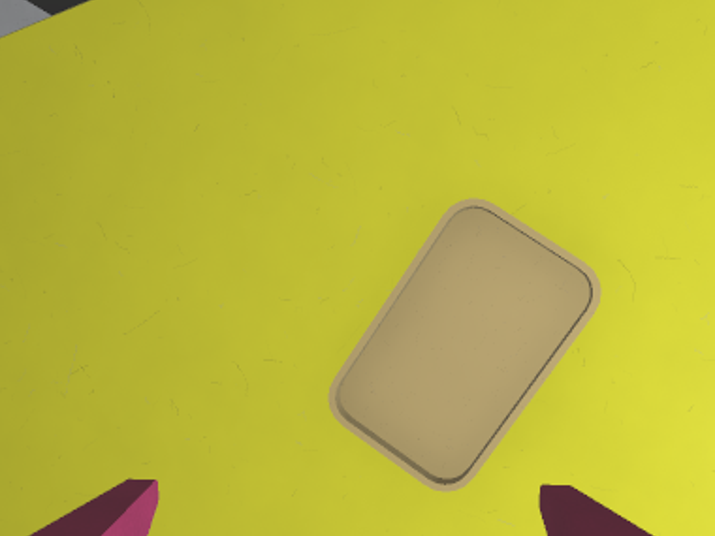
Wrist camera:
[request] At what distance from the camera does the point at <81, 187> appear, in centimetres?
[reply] 49.4 centimetres
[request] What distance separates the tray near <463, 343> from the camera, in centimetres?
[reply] 43.3 centimetres
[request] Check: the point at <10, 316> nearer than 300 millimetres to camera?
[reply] No
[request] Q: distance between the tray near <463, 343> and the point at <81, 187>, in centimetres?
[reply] 29.2 centimetres
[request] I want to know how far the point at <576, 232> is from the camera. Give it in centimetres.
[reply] 42.4 centimetres
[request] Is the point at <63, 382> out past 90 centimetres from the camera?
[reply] No
